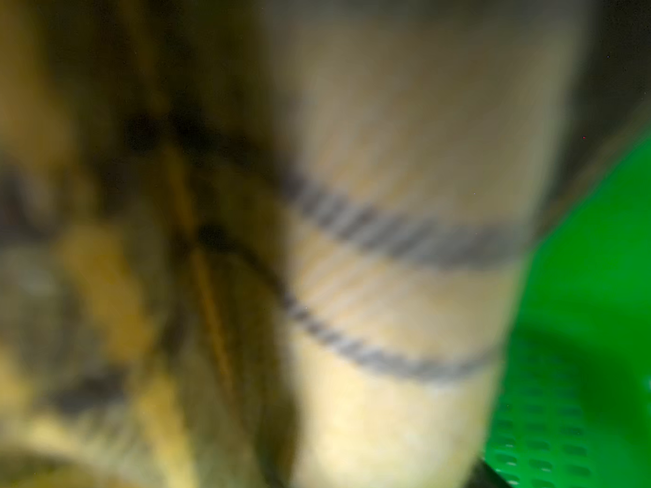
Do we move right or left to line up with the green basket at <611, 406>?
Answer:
Right
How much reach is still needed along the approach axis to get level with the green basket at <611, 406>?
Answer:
2.7 cm
